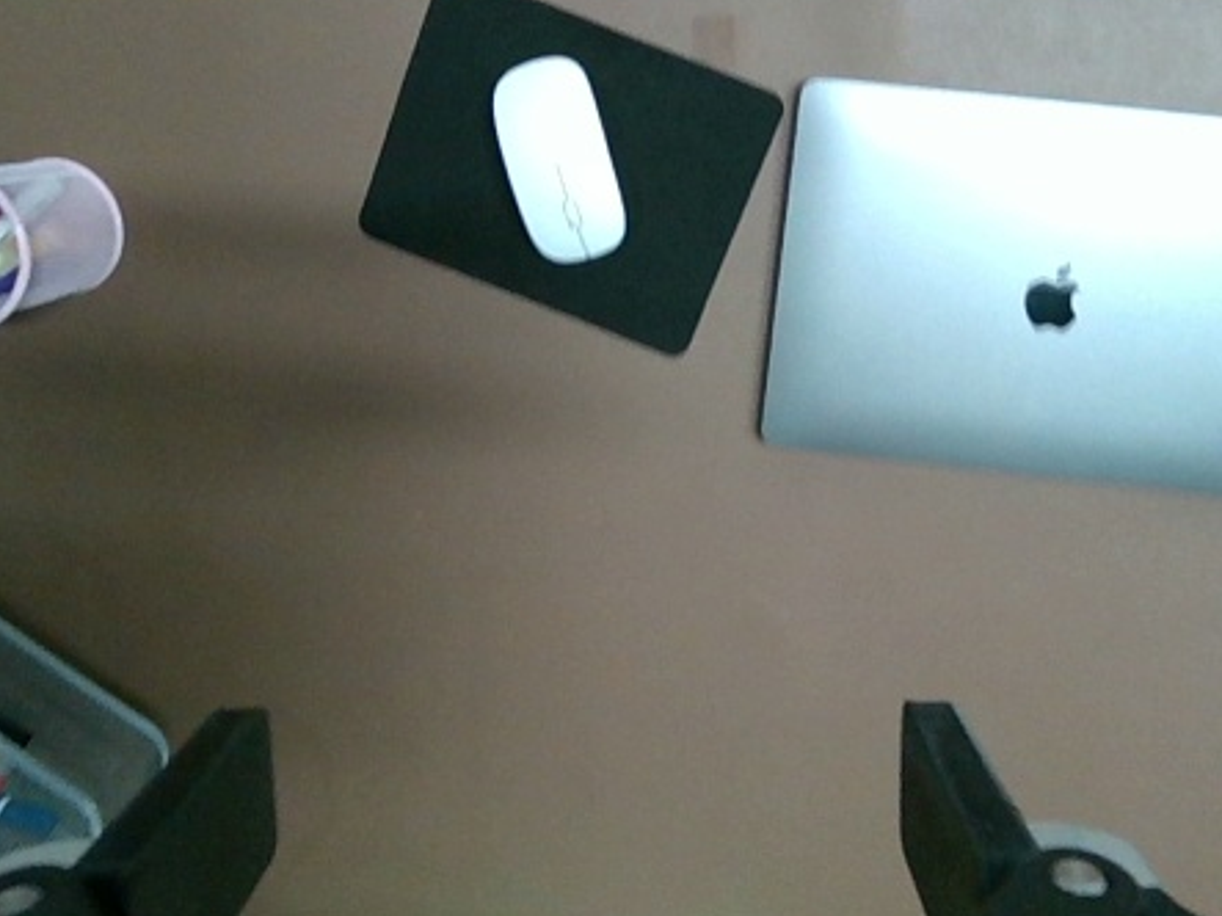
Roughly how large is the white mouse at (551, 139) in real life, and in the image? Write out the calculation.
Physical size: about 11.2 cm
Opposite edges: (530, 63), (586, 259)
Size in pixels = sqrt((586 - 530)^2 + (259 - 63)^2) = 204 px
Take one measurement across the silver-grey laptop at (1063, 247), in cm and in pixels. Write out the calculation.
Physical size: about 20.8 cm
Opposite edges: (1042, 472), (1078, 104)
Size in pixels = sqrt((1078 - 1042)^2 + (472 - 104)^2) = 370 px
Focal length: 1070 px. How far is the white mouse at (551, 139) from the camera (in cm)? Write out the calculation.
Distance from the camera = focal length * physical size / size in pixels = 1070 * 11.2 / 204 = 58.7 cm
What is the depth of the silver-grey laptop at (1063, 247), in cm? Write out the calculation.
Distance from the camera = focal length * physical size / size in pixels = 1070 * 20.8 / 370 = 60.2 cm
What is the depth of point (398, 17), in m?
0.60
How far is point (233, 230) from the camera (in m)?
0.63
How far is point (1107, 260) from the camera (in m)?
0.59
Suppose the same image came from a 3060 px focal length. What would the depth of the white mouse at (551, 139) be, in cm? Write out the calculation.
Distance from the camera = focal length * physical size / size in pixels = 3060 * 11.2 / 204 = 168.0 cm
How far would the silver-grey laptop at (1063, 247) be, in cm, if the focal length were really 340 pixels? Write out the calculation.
Distance from the camera = focal length * physical size / size in pixels = 340 * 20.8 / 370 = 19.1 cm
